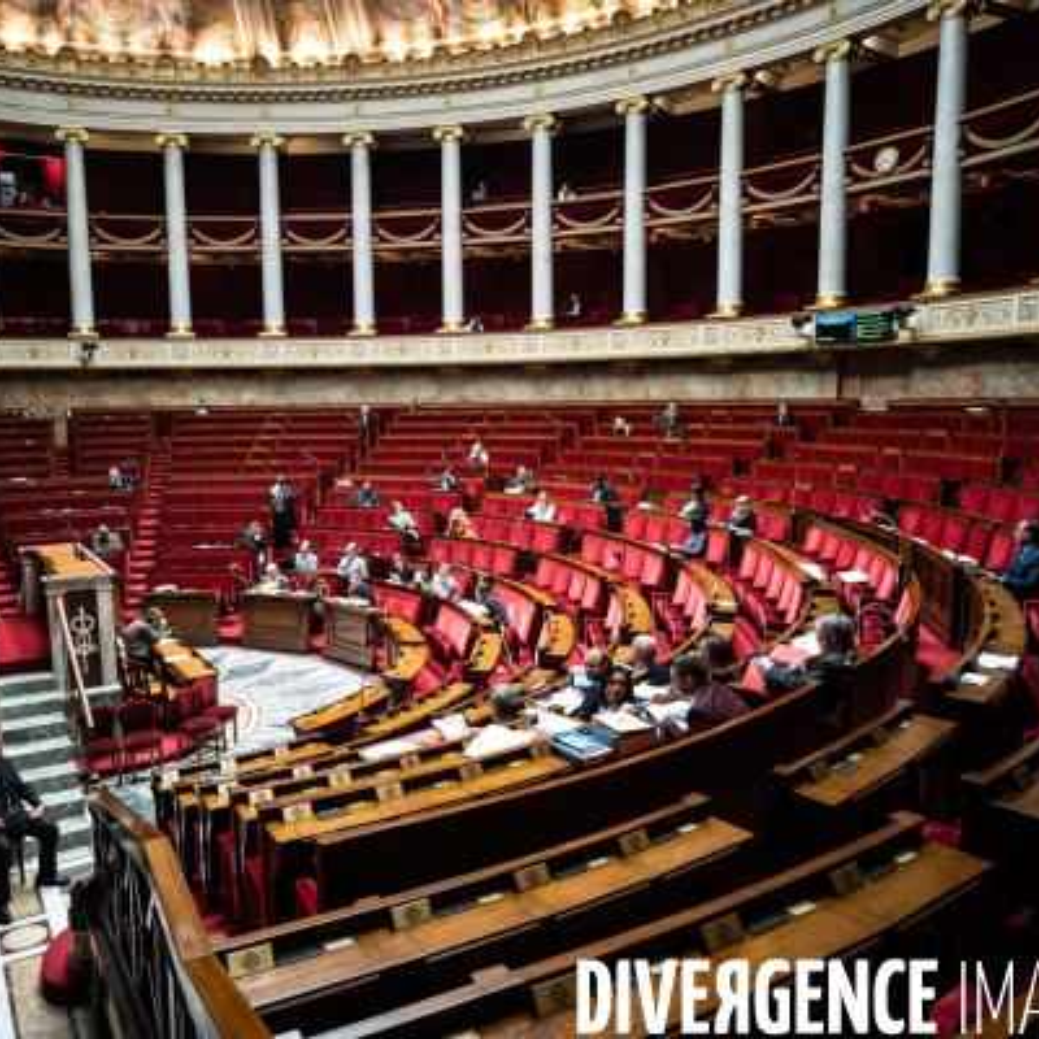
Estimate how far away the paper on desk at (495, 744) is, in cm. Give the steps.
Opposite edges: (463, 752), (533, 732)
True size ≈ 38.5 cm
Size in the image = √((533 − 463)² + (752 − 732)²) = 73 px
Focal length ≈ 930 px
Distance from the camera = focal length × true size / size in the image = 930 × 38.5 / 73 = 490.5 cm
